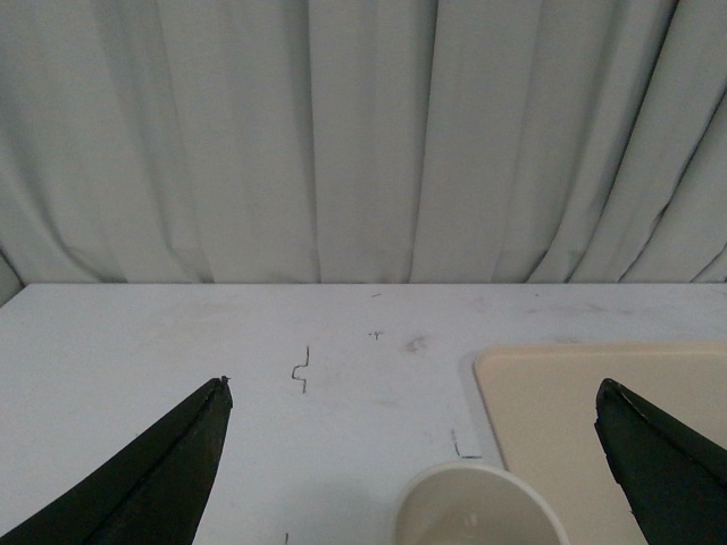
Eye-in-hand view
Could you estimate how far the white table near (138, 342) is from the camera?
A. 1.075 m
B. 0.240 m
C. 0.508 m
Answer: C. 0.508 m
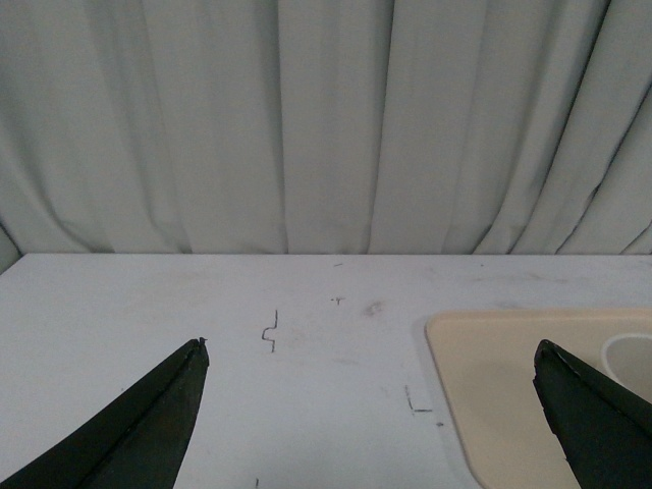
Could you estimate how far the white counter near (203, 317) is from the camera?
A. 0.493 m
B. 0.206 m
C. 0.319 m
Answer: A. 0.493 m
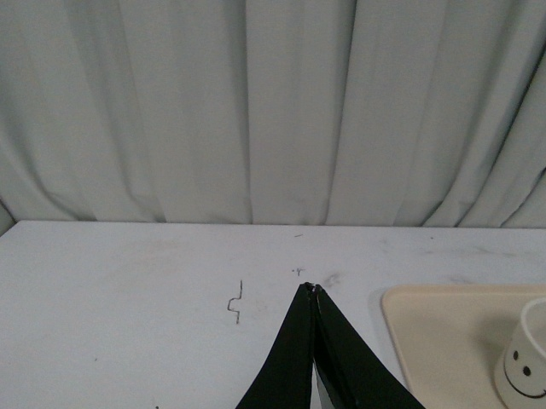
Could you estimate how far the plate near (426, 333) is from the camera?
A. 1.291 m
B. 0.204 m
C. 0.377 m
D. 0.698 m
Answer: C. 0.377 m
